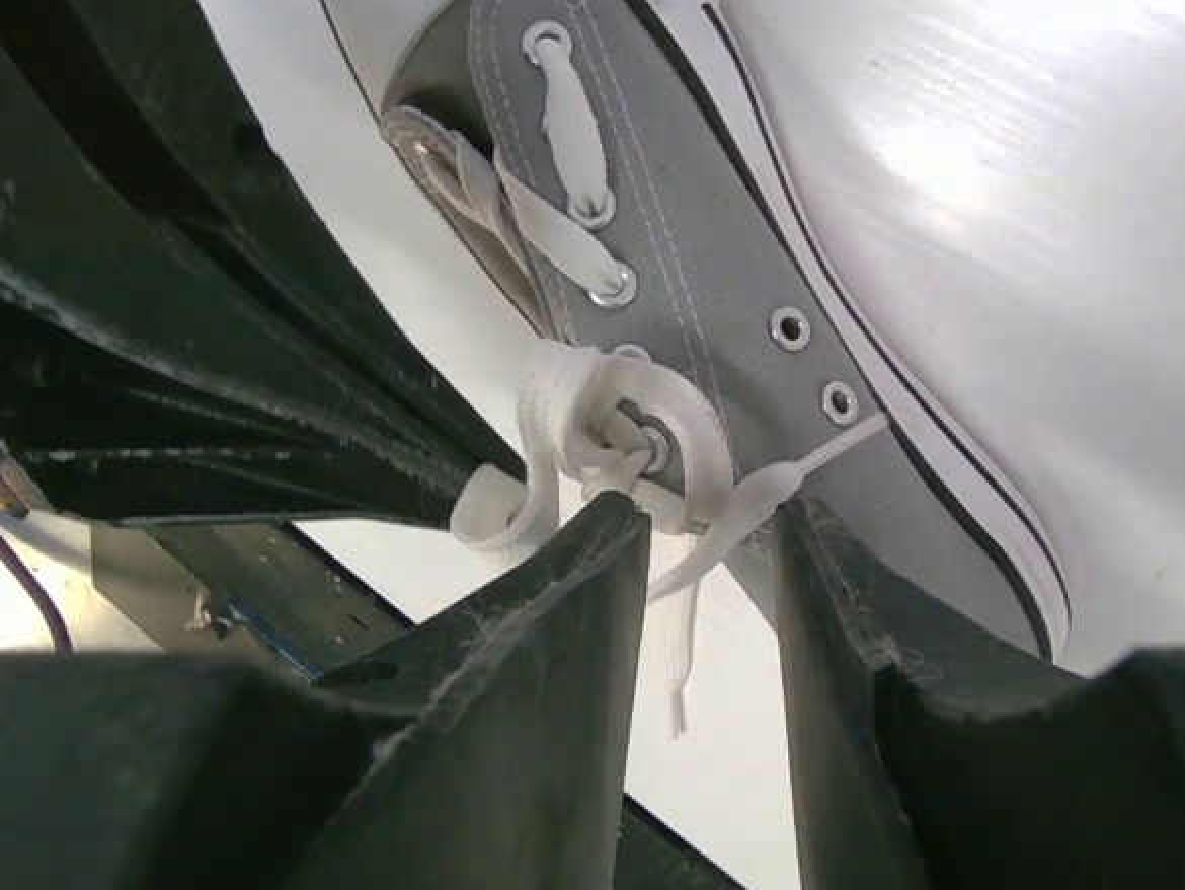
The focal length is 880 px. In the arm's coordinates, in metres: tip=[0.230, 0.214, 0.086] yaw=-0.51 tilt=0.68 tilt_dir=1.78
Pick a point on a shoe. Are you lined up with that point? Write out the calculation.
Shoe: at (720, 394)
Where the gripper would land if it went straight down: (734, 483)
Offset right in the image ≈ -0.011 m
Offset up in the image ≈ 0.010 m
Image right, in the arm's axes = (cos(yaw), sin(yaw)) = (cos(-0.51), sin(-0.51)) = (0.873, -0.488)
Image up, in the arm's axes = (-sin(yaw), cos(yaw)) = (0.488, 0.873)
Move = offset right × image right + offset up × image up = -0.011 × (0.873, -0.488) + 0.010 × (0.488, 0.873) = (-0.005, 0.014) m
New position = tip + move = (0.230, 0.214) + (-0.005, 0.014) = (0.225, 0.228) m
Distance to move = √((-0.005)² + 0.014²) = 0.015 m
Lined up (within 0.02 m)? 0.015 < 0.02, so yes
